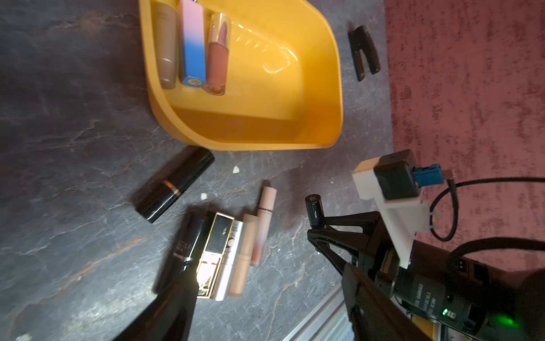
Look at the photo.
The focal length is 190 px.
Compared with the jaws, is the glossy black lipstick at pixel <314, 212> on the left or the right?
right
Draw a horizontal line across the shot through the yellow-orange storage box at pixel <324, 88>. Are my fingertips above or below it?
Below.
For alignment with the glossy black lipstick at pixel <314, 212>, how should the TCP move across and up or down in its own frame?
Right by 0.055 meters and down by 0.066 meters.
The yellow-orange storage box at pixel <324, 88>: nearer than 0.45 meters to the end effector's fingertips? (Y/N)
Y.
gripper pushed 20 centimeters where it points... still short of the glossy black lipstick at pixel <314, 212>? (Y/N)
N.
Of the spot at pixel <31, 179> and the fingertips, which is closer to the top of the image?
The spot at pixel <31, 179>.
